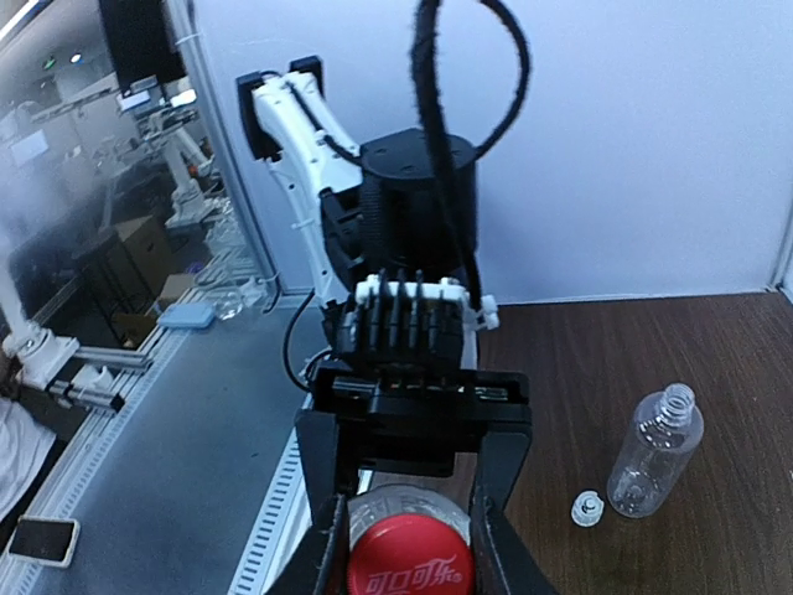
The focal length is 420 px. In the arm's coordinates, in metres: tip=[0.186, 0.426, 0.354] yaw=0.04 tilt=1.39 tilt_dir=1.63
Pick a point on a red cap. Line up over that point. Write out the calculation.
Red cap: pixel (409, 572)
Where the gripper would land: below the image
Error right in the image: about 0.000 m
Error up in the image: about -0.015 m (measured parallel to the ground, though from here the point appears above the landing spot)
Image right, in the arm's axes = (cos(yaw), sin(yaw)) = (cos(0.04), sin(0.04)) = (0.999, 0.040)
Image up, in the arm's axes = (-sin(yaw), cos(yaw)) = (-0.040, 0.999)
Move = error right * image right + error up * image up = 0.000 * (0.999, 0.040) + (-0.015) * (-0.040, 0.999) = (0.001, -0.015) m
Goal = tip + move = (0.186, 0.426) + (0.001, -0.015) = (0.187, 0.411) m
Distance to move = sqrt(0.001^2 + (-0.015)^2) = 0.015 m
Lined up before the move (within 0.02 m)? 0.015 < 0.02, so yes
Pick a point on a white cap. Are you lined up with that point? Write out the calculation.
White cap: pixel (585, 506)
Where the gripper would land: below the image
Error right in the image: about 0.136 m
Error up in the image: about 0.137 m
Image right, in the arm's axes = (cos(yaw), sin(yaw)) = (cos(0.04), sin(0.04)) = (0.999, 0.040)
Image up, in the arm's axes = (-sin(yaw), cos(yaw)) = (-0.040, 0.999)
Move = error right * image right + error up * image up = 0.136 * (0.999, 0.040) + 0.137 * (-0.040, 0.999) = (0.130, 0.142) m
Goal = tip + move = (0.186, 0.426) + (0.130, 0.142) = (0.316, 0.568) m
Distance to move = sqrt(0.130^2 + 0.142^2) = 0.193 m
Lined up (within 0.02 m)? 0.193 >= 0.02, so no
